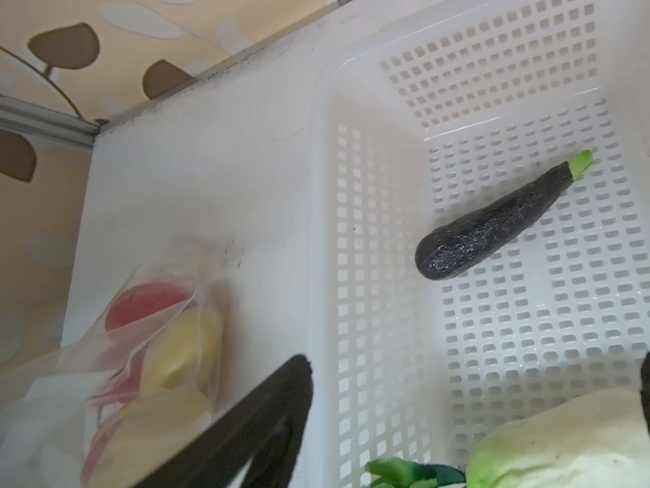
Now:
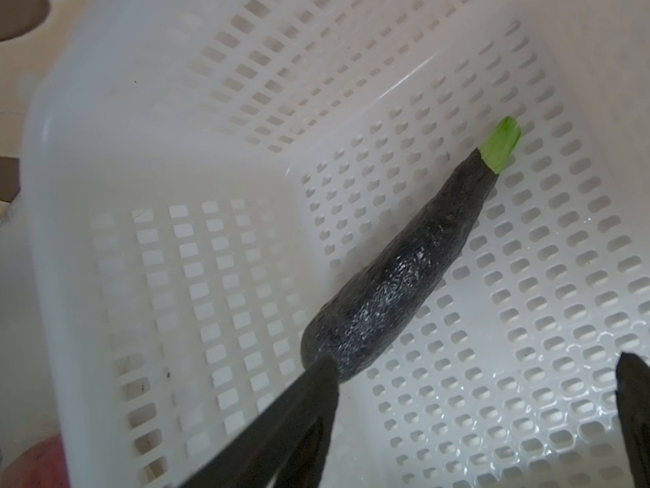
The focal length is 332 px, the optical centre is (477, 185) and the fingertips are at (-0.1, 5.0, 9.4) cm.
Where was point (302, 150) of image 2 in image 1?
[439, 132]
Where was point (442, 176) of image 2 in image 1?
[532, 174]
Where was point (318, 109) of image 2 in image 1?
[465, 109]
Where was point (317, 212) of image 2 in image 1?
[435, 174]
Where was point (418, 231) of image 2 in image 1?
[522, 195]
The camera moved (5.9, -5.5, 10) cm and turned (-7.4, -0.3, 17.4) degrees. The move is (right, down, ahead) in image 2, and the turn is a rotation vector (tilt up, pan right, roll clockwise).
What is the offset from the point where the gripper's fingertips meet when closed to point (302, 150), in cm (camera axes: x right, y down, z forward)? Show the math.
In image 1: (439, 132)
Lens distortion: small
Corrected for the turn = (439, 132) rotated by (7.4, 0.3, -17.4) degrees = (419, 102)
Parallax in x = 419 - 302 = 117 px
Pixels from centre = 419 - 477 = -58 px
Depth = (focal length * move right - pixels from centre * move ahead) / parallax = (332 * 5.9 - (-58) * 10) / 117 = (1958.8 - (-580)) / 117 = 2538.8 / 117 = 21.7 cm
Right of the camera: about -11.5 cm
Down from the camera: about -2.1 cm
From the fingertips = (right, down, depth) - fingertips = (-11.5, -2.1, 21.7) - (-0.1, 5.0, 9.4) = (-11.4, -7.1, 12.3) cm
Between the fingers? no
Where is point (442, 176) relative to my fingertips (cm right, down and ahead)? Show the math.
In image 1: (532, 174)
Lens distortion: small
Corrected for the turn = (532, 174) rotated by (7.4, 0.3, -17.4) degrees = (522, 115)
Parallax in x = 522 - 442 = 80 px
Pixels from centre = 522 - 477 = 45 px
Depth = (focal length * move right - pixels from centre * move ahead) / parallax = (332 * 5.9 - 45 * 10) / 80 = (1958.8 - 450) / 80 = 1508.8 / 80 = 18.9 cm
Right of the camera = (x - centre x) * depth / focal length = (442 - 477) * 18.9 / 332 = -2.0 cm
Down from the camera = (y - centre y) * depth / focal length = (176 - 185) * 18.9 / 332 = -0.5 cm
From the fingertips = (right, down, depth) - fingertips = (-2.0, -0.5, 18.9) - (-0.1, 5.0, 9.4) = (-1.9, -5.5, 9.5) cm
Between the fingers? no
